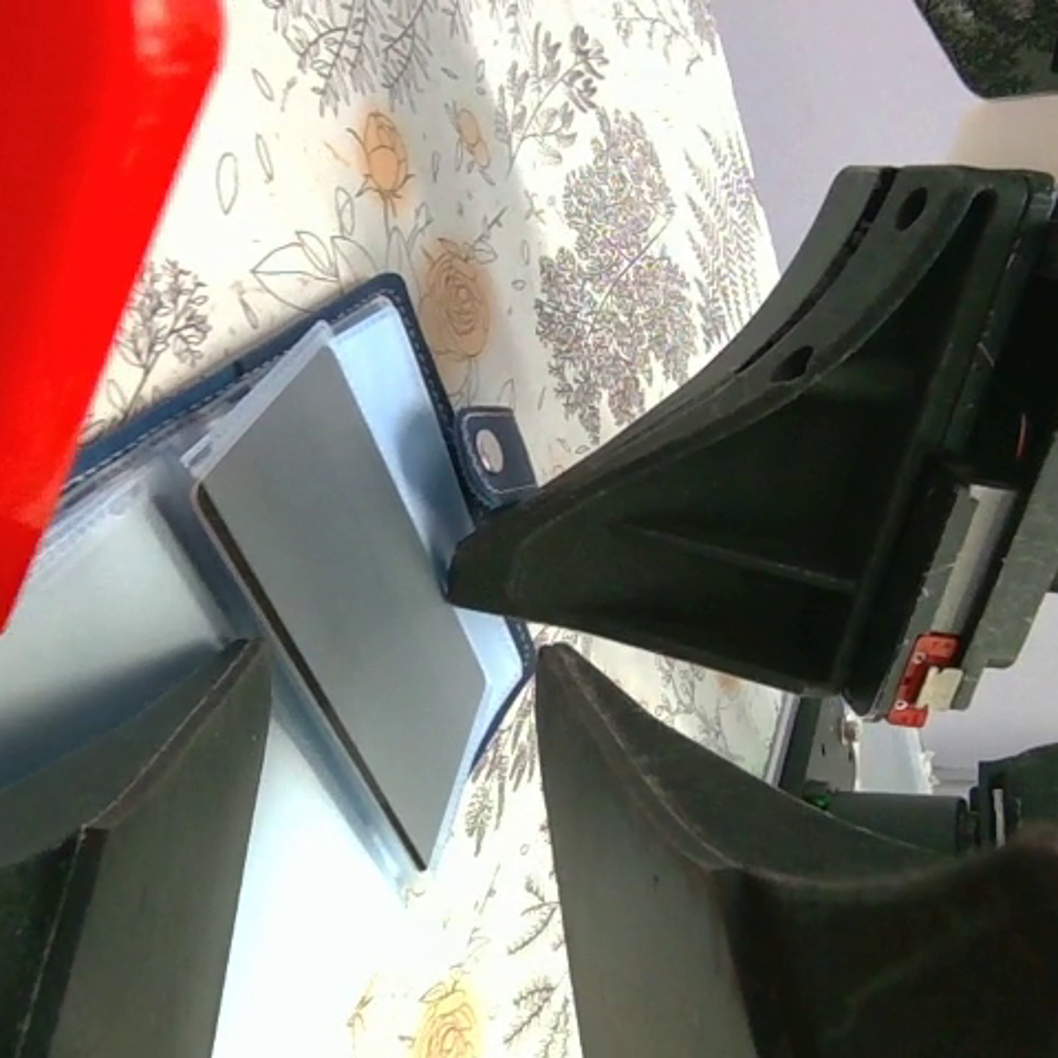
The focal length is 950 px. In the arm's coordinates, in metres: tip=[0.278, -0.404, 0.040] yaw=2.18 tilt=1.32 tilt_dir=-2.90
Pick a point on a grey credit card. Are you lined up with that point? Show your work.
Grey credit card: pixel (311, 527)
Where the gripper would land if lowered vertically: (315, 666)
Offset right in the image ≈ 0.000 m
Offset up in the image ≈ 0.024 m
Image right, in the arm's axes = (cos(yaw), sin(yaw)) = (cos(2.18), sin(2.18)) = (-0.572, 0.820)
Image up, in the arm's axes = (-sin(yaw), cos(yaw)) = (-0.820, -0.572)
Move = offset right × image right + offset up × image up = 0.000 × (-0.572, 0.820) + 0.024 × (-0.820, -0.572) = (-0.020, -0.014) m
Target = tip + move = (0.278, -0.404) + (-0.020, -0.014) = (0.258, -0.418) m
Length of the move = √((-0.020)² + (-0.014)²) = 0.024 m
Lined up (within 0.02 m)? 0.024 ≥ 0.02, so no
